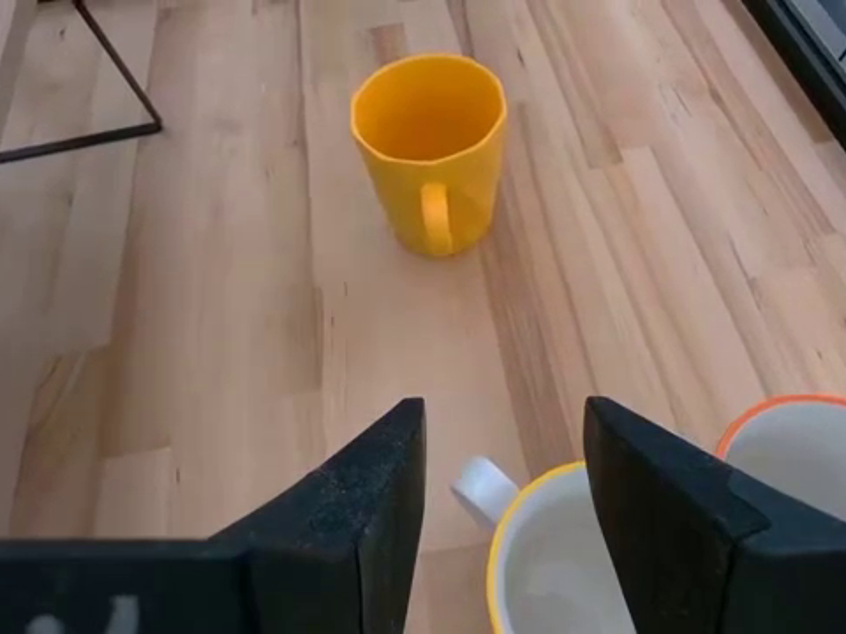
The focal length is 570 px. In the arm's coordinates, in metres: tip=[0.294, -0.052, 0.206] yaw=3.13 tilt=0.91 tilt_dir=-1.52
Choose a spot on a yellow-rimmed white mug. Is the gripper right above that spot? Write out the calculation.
Yellow-rimmed white mug: pixel (554, 592)
Going straight down, the gripper lands at: (515, 531)
Gap right in the image: about 0.016 m
Gap up in the image: about -0.014 m
Image right, in the arm's axes = (cos(yaw), sin(yaw)) = (cos(3.13), sin(3.13)) = (-1.000, 0.012)
Image up, in the arm's axes = (-sin(yaw), cos(yaw)) = (-0.012, -1.000)
Move = gap right * image right + gap up * image up = 0.016 * (-1.000, 0.012) + (-0.014) * (-0.012, -1.000) = (-0.016, 0.014) m
New position = tip + move = (0.294, -0.052) + (-0.016, 0.014) = (0.278, -0.038) m
Length of the move = sqrt((-0.016)^2 + 0.014^2) = 0.021 m
Lined up (within 0.02 m)? 0.021 >= 0.02, so no
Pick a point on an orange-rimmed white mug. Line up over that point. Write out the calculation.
Orange-rimmed white mug: pixel (811, 442)
Going straight down, the gripper lands at: (515, 531)
Gap right in the image: about 0.120 m
Gap up in the image: about 0.035 m
Image right, in the arm's axes = (cos(yaw), sin(yaw)) = (cos(3.13), sin(3.13)) = (-1.000, 0.012)
Image up, in the arm's axes = (-sin(yaw), cos(yaw)) = (-0.012, -1.000)
Move = gap right * image right + gap up * image up = 0.120 * (-1.000, 0.012) + 0.035 * (-0.012, -1.000) = (-0.120, -0.034) m
New position = tip + move = (0.294, -0.052) + (-0.120, -0.034) = (0.174, -0.086) m
Length of the move = sqrt((-0.120)^2 + (-0.034)^2) = 0.125 m
Lined up to begin with (within 0.02 m)? 0.125 >= 0.02, so no
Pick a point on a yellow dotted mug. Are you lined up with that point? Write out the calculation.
Yellow dotted mug: pixel (429, 104)
Going straight down, the gripper lands at: (515, 531)
Gap right in the image: about -0.044 m
Gap up in the image: about 0.260 m
Image right, in the arm's axes = (cos(yaw), sin(yaw)) = (cos(3.13), sin(3.13)) = (-1.000, 0.012)
Image up, in the arm's axes = (-sin(yaw), cos(yaw)) = (-0.012, -1.000)
Move = gap right * image right + gap up * image up = -0.044 * (-1.000, 0.012) + 0.260 * (-0.012, -1.000) = (0.041, -0.261) m
New position = tip + move = (0.294, -0.052) + (0.041, -0.261) = (0.335, -0.313) m
Length of the move = sqrt(0.041^2 + (-0.261)^2) = 0.264 m
Lined up (within 0.02 m)? 0.264 >= 0.02, so no
